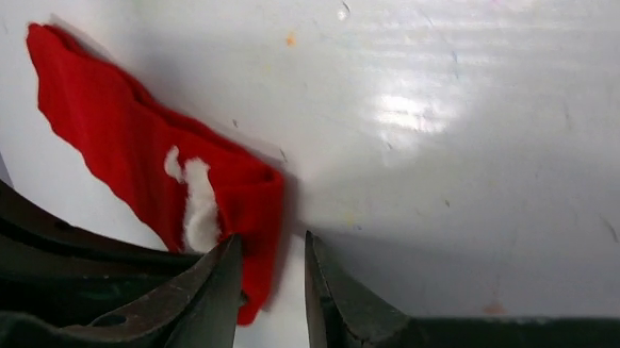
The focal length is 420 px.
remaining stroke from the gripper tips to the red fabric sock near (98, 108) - 90 millimeters
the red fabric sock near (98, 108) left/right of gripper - Left
